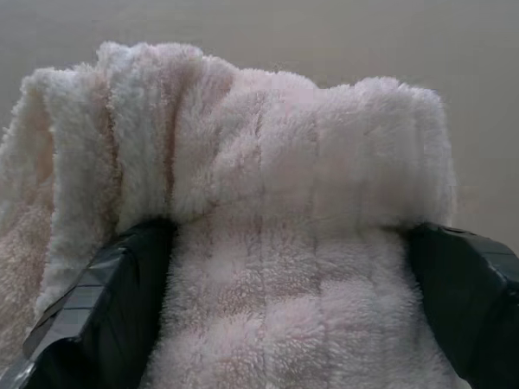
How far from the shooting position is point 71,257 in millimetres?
77

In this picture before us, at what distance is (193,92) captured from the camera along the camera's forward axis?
0.289 ft

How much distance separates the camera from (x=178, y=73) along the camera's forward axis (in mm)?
86

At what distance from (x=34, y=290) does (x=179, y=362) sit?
0.038 m

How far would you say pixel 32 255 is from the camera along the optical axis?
7.9cm

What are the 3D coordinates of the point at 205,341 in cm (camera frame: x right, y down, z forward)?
(-1.2, 3.3, 7.4)

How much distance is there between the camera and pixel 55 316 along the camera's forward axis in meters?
0.059

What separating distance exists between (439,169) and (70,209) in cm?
9.0

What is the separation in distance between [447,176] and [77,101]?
0.302 ft

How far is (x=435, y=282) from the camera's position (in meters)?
0.081

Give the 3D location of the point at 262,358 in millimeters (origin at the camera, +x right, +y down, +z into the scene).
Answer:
(1, 33, 69)

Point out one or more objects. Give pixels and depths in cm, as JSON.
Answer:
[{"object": "towel", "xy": [275, 251], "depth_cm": 8.3}]

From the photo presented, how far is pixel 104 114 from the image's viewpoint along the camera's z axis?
80mm

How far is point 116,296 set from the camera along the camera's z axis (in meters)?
0.064

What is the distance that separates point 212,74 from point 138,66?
1.9 cm
